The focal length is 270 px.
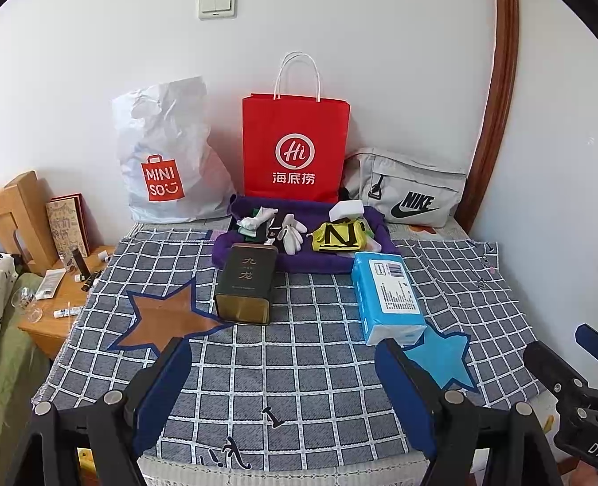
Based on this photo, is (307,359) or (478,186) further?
(478,186)

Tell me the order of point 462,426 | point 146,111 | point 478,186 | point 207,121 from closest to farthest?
point 462,426 → point 146,111 → point 207,121 → point 478,186

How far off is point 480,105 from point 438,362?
760 millimetres

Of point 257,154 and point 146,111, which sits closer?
point 146,111

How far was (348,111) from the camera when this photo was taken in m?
0.532

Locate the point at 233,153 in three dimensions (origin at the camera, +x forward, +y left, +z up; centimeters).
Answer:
(67.8, 16.8, 23.7)

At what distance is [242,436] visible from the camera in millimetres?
255

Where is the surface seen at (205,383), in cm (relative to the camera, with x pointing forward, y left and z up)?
(30.3, 12.0, -18.0)

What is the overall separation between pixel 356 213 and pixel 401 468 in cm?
44.6

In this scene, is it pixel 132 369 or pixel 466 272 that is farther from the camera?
pixel 466 272

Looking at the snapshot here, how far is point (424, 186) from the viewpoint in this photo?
2.072 feet

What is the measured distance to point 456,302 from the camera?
0.459 metres

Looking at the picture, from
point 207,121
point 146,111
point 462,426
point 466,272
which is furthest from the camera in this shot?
point 466,272

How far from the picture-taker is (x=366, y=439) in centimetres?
26.1

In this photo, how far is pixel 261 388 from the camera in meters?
0.310

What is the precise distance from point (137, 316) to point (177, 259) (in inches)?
5.84

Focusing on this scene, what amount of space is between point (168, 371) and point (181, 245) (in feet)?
1.588

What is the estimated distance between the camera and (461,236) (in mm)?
689

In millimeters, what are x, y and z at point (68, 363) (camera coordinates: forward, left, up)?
(264, 341, -170)

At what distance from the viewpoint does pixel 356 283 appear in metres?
0.453

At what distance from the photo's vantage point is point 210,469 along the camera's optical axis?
21.5cm

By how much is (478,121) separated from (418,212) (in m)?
0.407

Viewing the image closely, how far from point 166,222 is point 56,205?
48.9 cm
